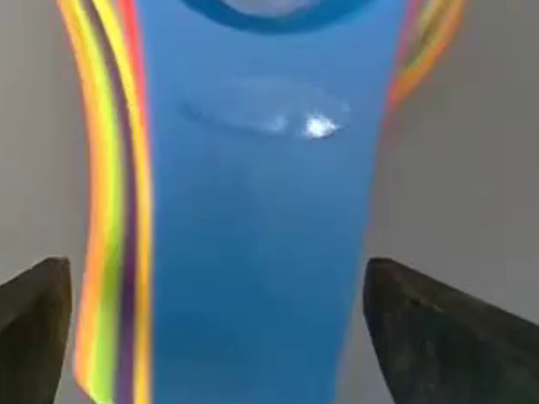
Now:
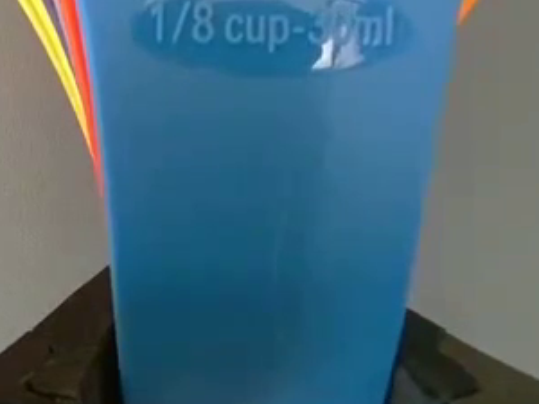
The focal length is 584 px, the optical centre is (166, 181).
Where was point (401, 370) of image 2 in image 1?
on the gripper
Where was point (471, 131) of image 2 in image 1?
[474, 128]
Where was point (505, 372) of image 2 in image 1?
on the gripper
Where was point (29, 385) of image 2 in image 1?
on the gripper
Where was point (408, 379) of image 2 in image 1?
on the gripper
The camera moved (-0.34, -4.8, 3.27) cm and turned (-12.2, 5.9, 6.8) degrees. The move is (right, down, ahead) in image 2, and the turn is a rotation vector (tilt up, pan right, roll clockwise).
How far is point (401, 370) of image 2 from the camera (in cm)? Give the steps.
Match in image 1: it moves with the camera, so can't triangulate
Estimated depth ≈ 6.7 cm
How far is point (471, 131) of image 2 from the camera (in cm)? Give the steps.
Match in image 1: (474, 128)
Lens distortion: small
Without the rotation = (474, 128) rotated by (12.2, -5.9, -6.8) degrees = (398, -29)
Shift in y = -29 - 131 = -160 px
Pixels from centre = -29 - 181 = -210 px
Depth = (focal length × move down - pixels from centre × move ahead) / shift = (584 × (-4.8) - (-210) × 3.27) / (-160) = (-2803.2 - (-686.7)) / (-160) = -2116.5 / (-160) = 13.2 cm
